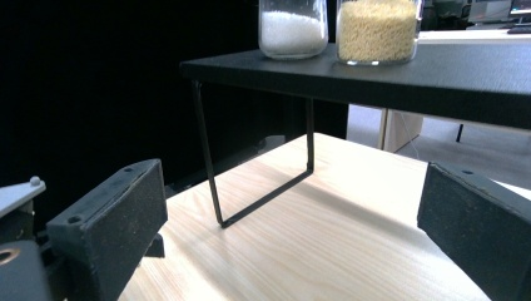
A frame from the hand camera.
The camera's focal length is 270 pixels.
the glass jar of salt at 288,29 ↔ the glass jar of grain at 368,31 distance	2.9 inches
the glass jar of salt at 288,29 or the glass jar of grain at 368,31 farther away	The glass jar of salt
